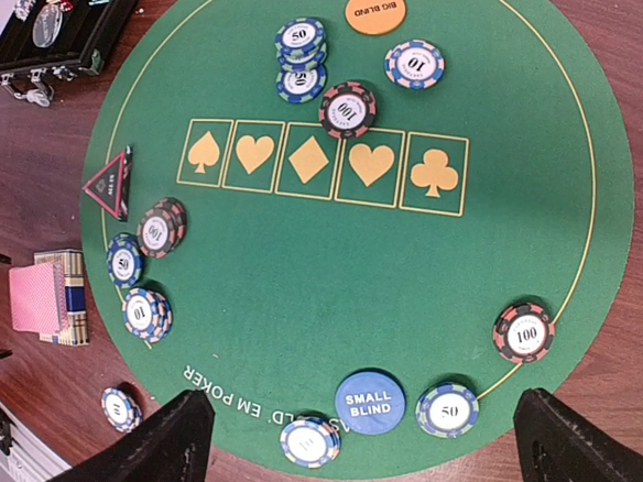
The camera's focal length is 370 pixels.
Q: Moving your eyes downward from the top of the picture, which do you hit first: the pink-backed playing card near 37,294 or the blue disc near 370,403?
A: The pink-backed playing card.
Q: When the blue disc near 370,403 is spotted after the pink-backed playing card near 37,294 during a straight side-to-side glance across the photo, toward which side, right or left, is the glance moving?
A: Right.
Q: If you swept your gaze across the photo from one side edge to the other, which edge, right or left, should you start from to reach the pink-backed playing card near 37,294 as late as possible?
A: Right.
